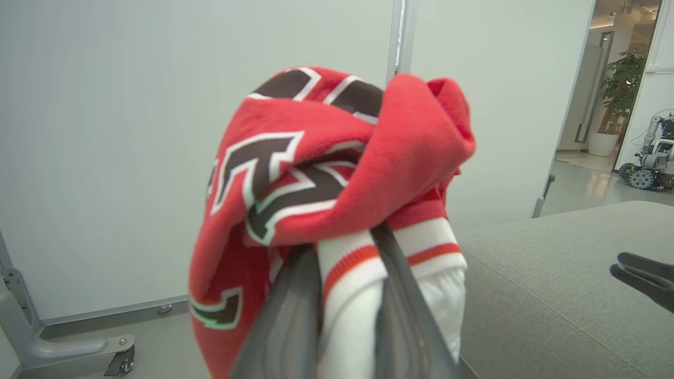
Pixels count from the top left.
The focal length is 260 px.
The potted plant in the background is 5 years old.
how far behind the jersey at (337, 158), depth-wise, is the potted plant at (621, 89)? Roughly 336cm.
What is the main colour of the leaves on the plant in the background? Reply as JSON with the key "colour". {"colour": "green"}
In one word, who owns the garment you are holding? Unknown
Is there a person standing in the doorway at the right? No, nobody is there.
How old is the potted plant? 5 years old
